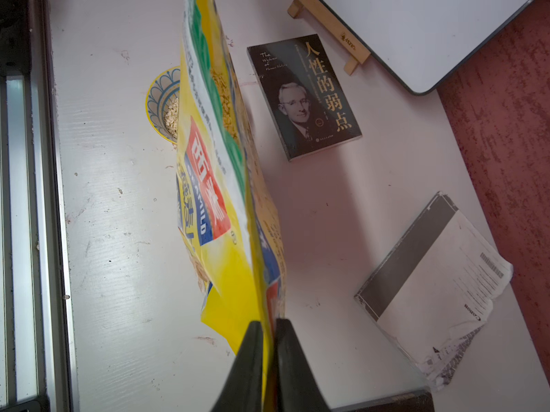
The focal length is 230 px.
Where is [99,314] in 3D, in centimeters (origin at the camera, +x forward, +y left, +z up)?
(29.8, 23.0, -13.3)

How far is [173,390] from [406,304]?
360 mm

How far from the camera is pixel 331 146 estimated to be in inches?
16.45

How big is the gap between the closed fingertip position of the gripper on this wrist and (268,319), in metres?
0.02

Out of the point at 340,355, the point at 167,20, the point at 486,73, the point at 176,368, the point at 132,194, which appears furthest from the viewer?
the point at 486,73

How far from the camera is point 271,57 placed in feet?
1.36

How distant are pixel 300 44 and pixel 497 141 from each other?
403 millimetres

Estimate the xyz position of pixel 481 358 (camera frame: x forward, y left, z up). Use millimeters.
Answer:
(405, -346, -239)

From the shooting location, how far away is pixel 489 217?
479mm

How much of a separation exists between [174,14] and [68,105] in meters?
0.23

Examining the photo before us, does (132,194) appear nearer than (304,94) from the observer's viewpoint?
Yes

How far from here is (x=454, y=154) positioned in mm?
480

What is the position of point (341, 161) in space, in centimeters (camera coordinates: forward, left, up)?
(42.0, -12.0, 7.6)

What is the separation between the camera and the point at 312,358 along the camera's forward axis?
347 mm

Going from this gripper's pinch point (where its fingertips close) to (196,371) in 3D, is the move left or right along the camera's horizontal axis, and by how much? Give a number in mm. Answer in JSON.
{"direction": "left", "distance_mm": 103}

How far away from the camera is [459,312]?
39.7 cm

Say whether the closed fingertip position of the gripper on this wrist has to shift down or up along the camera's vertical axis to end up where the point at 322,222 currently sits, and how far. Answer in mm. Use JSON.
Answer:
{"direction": "up", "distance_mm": 23}

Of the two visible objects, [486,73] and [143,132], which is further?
[486,73]

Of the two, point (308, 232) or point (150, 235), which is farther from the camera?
point (308, 232)

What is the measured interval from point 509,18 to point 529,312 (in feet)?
1.53

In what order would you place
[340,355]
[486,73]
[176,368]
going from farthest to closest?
[486,73]
[340,355]
[176,368]

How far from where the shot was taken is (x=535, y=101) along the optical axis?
0.38 meters

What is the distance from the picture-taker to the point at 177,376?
30.4 centimetres

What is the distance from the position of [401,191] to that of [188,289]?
1.303 ft

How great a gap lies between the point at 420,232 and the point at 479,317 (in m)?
0.15

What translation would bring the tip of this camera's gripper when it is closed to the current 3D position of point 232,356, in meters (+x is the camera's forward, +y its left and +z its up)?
(0.228, 0.057, -0.147)

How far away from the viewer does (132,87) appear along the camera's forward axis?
14.30 inches
